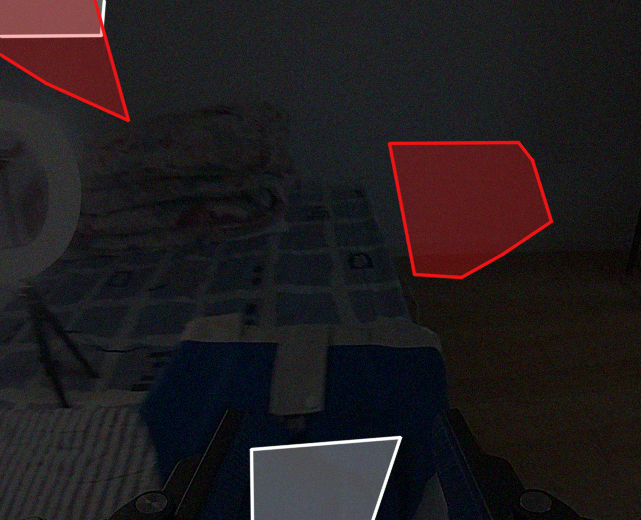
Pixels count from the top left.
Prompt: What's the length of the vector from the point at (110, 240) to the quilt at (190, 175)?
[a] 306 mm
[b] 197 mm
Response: [a] 306 mm

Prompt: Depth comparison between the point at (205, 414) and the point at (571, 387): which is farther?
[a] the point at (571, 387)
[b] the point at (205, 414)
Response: [a] the point at (571, 387)

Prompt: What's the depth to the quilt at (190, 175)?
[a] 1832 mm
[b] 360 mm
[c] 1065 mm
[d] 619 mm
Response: [c] 1065 mm

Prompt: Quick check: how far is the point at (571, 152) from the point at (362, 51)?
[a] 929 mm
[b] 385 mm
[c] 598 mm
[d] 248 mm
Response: [a] 929 mm

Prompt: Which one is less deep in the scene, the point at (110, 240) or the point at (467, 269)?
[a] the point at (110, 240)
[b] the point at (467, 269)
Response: [a] the point at (110, 240)

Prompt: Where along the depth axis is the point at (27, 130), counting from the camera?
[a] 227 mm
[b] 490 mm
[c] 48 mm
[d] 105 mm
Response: [b] 490 mm

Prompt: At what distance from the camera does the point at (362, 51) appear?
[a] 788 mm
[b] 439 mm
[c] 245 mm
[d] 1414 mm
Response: [d] 1414 mm

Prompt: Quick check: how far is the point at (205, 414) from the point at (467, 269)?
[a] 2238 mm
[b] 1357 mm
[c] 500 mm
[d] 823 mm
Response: [b] 1357 mm

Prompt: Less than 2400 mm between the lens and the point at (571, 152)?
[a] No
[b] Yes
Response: [b] Yes

